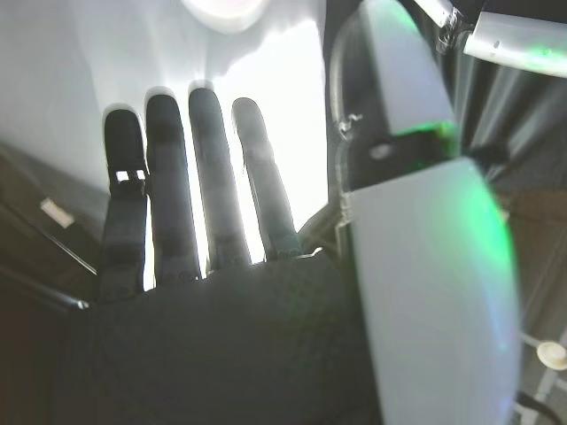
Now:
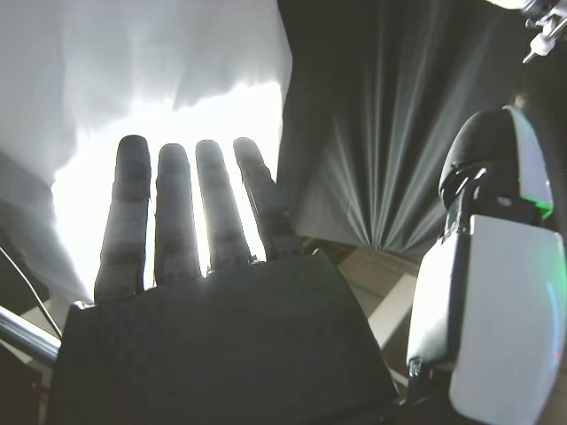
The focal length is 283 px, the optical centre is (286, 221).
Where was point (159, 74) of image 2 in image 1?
[184, 48]
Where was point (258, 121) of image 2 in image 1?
[297, 70]
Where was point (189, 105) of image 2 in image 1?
[221, 74]
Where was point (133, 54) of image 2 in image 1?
[152, 34]
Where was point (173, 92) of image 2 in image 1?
[201, 63]
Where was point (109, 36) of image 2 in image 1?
[124, 23]
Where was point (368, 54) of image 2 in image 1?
out of view
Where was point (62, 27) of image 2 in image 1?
[77, 28]
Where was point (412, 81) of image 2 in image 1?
out of view
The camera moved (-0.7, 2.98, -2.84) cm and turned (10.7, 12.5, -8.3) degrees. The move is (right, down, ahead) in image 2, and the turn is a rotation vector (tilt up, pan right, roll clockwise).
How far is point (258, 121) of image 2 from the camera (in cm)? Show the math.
Match in image 1: (297, 70)
Lens distortion: small
Corrected for the turn = (297, 70) rotated by (-10.7, -12.5, 8.3) degrees = (253, 130)
Shift in y = 130 − 121 = 9 px, too small to triangulate
Depth ≈ 78.8 cm
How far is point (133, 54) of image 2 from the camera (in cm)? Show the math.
Match in image 1: (152, 34)
Lens distortion: too large to triangulate
Depth ≈ 41.5 cm
